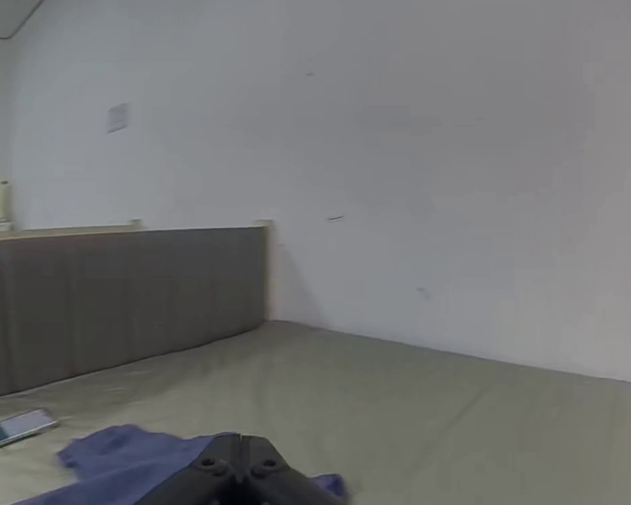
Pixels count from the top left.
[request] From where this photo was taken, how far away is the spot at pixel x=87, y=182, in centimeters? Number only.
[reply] 224.4
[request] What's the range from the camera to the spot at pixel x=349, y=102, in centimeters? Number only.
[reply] 130.9
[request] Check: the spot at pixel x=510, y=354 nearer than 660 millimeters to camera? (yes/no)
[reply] no
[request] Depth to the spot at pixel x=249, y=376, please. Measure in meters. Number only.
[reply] 0.904
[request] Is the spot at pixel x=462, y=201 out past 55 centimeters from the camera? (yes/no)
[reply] yes
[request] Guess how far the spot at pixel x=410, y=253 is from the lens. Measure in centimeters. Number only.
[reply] 124.5
